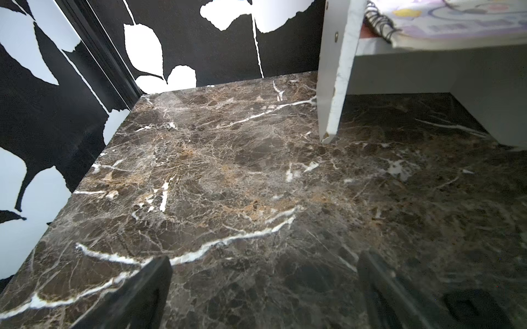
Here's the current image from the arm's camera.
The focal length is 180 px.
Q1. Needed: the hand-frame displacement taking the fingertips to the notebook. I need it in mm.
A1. Right 101 millimetres, up 107 millimetres and forward 80 millimetres.

